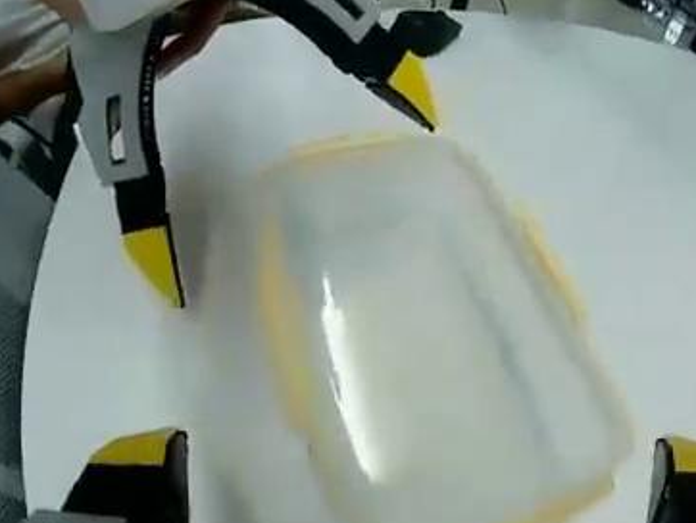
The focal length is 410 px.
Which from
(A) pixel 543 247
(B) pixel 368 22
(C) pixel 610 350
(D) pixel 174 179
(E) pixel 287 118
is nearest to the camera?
(B) pixel 368 22

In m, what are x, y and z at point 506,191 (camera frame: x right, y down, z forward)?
(0.113, -0.050, 0.271)

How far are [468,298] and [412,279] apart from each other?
0.034 metres

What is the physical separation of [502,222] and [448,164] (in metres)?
0.061

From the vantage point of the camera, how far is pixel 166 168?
0.925ft

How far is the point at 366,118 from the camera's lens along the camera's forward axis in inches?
12.26

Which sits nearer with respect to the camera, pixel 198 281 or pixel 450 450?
pixel 450 450

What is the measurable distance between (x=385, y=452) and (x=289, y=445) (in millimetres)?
46

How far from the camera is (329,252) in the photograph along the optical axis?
242 millimetres

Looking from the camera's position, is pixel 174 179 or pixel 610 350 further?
pixel 174 179

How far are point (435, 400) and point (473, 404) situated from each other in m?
0.020

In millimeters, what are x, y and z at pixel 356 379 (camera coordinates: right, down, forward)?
(3, 60, 200)

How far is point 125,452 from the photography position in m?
0.086

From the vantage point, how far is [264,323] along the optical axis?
216 millimetres

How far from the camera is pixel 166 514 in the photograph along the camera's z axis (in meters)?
0.073

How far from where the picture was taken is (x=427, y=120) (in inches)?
7.74

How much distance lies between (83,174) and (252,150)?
153 millimetres

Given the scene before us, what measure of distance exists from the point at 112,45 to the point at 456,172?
235 mm

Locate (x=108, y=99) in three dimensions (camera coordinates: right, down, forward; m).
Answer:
(-0.096, -0.060, 0.129)

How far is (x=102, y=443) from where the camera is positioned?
0.176 meters

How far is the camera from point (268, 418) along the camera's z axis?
18.9cm

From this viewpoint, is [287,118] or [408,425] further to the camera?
[287,118]

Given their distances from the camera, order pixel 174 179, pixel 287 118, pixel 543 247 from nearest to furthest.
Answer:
pixel 543 247 < pixel 174 179 < pixel 287 118
